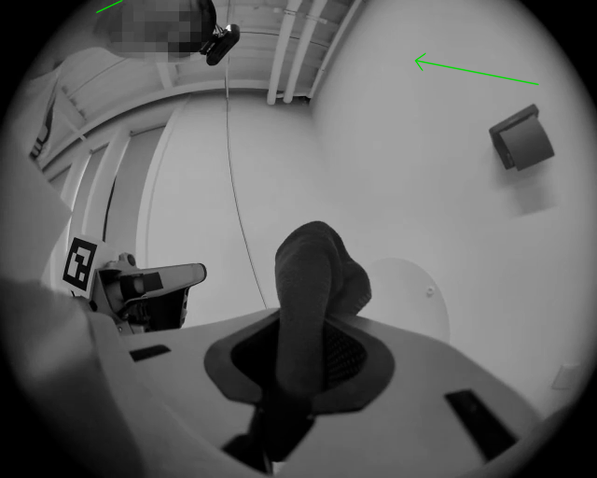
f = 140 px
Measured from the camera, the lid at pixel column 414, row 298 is 0.282 m away.
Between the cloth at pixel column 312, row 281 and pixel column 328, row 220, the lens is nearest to the cloth at pixel column 312, row 281.
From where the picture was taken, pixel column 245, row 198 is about 0.938 m away.
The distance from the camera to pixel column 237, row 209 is 0.910 m.
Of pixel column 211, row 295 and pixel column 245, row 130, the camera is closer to pixel column 211, row 295.
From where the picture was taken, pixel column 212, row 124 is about 0.954 m away.
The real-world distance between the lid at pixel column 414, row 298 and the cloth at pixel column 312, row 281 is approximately 0.359 m.
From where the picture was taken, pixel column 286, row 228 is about 0.984 m away.
